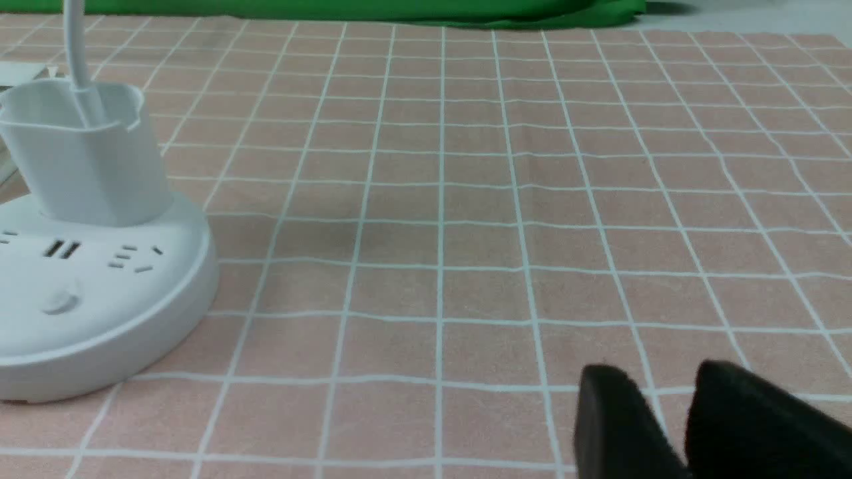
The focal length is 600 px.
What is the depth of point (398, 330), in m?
0.303
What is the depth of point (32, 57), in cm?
54.5
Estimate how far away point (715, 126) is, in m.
0.473
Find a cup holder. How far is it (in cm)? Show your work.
Location: (82, 153)
Endpoints: (61, 79), (104, 226)
Span in pixels = sqrt((104 - 61)^2 + (226 - 79)^2) = 153 px
Physical span ≈ 7.5 cm
Depth = focal length * physical span / span in pixels = 600 * 7.5 / 153 = 29.4 cm
